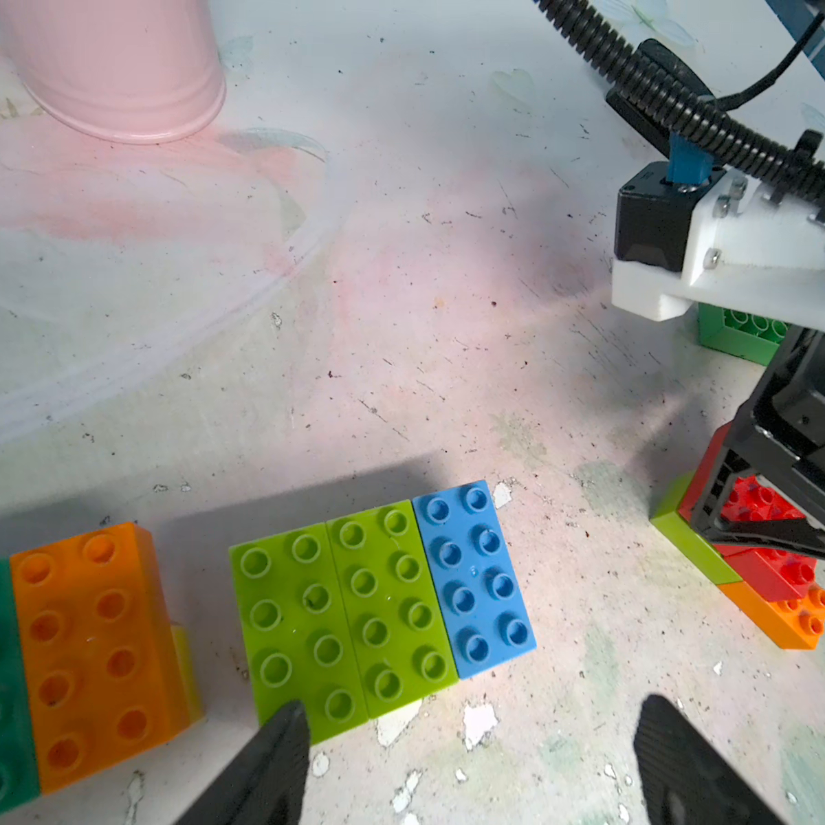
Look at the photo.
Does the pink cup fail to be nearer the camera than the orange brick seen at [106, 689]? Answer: yes
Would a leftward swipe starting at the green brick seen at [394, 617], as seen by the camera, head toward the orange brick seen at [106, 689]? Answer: yes
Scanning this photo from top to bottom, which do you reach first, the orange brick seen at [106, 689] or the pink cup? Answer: the pink cup
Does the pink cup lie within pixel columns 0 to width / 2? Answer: yes
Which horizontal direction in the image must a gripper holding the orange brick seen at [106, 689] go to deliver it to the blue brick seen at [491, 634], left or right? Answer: right
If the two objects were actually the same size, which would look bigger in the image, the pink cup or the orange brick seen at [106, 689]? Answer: the orange brick
